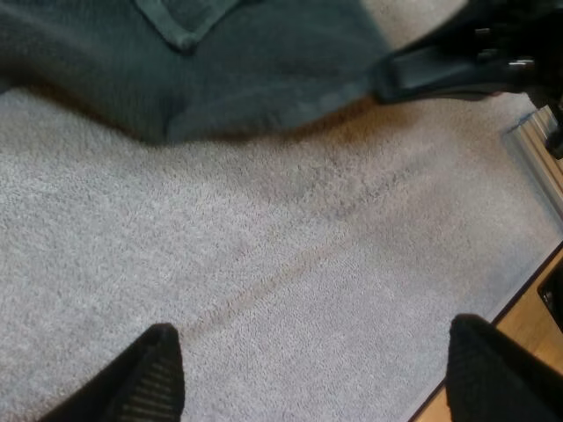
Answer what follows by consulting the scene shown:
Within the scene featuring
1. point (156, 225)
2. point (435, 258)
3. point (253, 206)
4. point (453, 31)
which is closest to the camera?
point (453, 31)

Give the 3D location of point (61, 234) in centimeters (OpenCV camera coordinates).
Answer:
(-12.8, 0.7, 29.7)

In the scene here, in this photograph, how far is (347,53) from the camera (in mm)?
410

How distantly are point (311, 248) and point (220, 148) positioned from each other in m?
0.094

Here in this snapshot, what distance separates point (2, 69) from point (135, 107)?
0.076 m

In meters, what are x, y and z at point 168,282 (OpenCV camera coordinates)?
(-0.074, 0.037, 0.318)

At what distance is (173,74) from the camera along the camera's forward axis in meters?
0.346

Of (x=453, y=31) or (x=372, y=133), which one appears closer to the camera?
(x=453, y=31)

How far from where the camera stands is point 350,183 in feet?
1.368

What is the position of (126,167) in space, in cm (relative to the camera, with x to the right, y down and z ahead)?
(-10.2, -3.3, 32.8)

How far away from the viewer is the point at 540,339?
0.471 metres

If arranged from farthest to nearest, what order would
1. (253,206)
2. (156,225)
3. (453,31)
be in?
(253,206) → (156,225) → (453,31)

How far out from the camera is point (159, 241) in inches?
12.75

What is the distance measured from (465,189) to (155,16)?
299mm

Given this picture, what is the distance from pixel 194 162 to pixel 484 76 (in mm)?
183

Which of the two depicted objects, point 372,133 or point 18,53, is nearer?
point 18,53

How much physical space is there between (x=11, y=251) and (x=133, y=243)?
6.3 cm

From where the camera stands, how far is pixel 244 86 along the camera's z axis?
1.208 ft

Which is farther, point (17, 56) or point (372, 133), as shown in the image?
point (372, 133)

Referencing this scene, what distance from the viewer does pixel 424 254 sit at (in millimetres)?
434

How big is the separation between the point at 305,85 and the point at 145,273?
0.173 metres

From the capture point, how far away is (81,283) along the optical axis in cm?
29.4

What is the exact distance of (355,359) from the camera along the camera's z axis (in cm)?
36.9
